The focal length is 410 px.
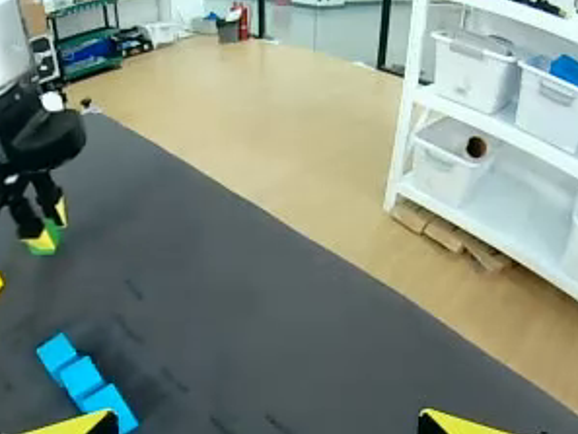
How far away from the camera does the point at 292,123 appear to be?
7.702 ft

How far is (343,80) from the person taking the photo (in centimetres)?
296.8

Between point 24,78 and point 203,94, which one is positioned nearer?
point 24,78

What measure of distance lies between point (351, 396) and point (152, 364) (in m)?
0.173

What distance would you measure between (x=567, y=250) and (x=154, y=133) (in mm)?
2103

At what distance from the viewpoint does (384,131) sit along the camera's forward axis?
2.306 metres

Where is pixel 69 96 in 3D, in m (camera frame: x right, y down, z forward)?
(-1.698, -0.999, 2.807)

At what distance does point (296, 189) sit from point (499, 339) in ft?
3.421

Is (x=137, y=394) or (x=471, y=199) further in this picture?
(x=471, y=199)

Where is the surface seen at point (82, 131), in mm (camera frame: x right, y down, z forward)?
(-191, -86, 347)

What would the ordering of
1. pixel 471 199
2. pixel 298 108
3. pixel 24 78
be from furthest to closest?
1. pixel 298 108
2. pixel 471 199
3. pixel 24 78

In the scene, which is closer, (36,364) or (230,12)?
(36,364)

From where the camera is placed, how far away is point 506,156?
164.7cm

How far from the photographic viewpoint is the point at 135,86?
9.528 ft

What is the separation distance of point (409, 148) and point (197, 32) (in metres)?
3.294

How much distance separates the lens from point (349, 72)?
10.257 ft

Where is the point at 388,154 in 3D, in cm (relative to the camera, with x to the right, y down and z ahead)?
(51.2, -33.2, 208.9)

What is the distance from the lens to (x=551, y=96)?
103.2 cm

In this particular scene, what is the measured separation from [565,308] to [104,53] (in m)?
3.611

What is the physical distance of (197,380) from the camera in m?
0.317

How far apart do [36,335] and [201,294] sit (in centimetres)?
17.9

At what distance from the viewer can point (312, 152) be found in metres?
2.078

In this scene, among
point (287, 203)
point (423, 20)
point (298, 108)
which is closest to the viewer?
point (423, 20)
